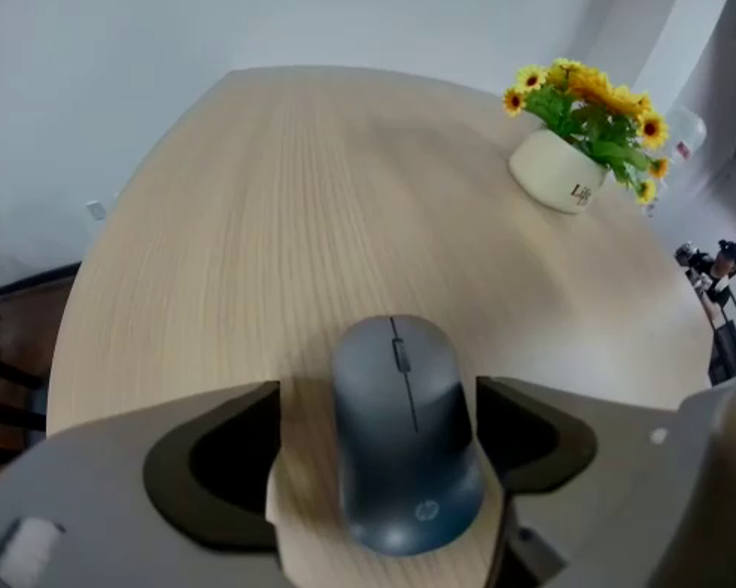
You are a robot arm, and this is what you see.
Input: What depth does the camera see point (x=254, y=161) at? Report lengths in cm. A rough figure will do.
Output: Around 19 cm.
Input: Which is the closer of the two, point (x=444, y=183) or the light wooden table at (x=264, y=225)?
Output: The light wooden table at (x=264, y=225) is closest.
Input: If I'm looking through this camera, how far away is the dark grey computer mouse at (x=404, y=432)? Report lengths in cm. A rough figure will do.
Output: I'd estimate 9 cm.
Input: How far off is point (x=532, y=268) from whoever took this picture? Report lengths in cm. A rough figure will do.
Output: The camera is 17 cm from point (x=532, y=268).
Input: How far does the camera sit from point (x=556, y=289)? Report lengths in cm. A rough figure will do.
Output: Close to 16 cm.
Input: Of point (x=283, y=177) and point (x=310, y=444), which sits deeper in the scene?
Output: Point (x=283, y=177) is deeper.
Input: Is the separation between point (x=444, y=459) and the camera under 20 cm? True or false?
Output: true
